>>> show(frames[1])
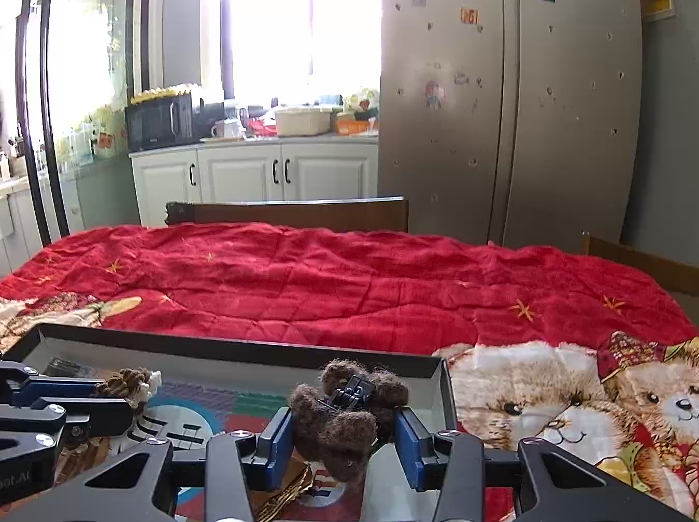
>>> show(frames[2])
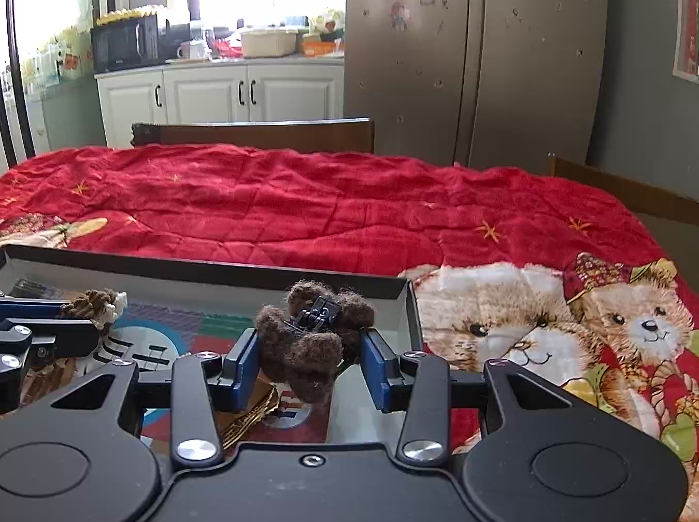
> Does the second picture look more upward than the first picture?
no
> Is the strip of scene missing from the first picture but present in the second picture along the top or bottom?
bottom
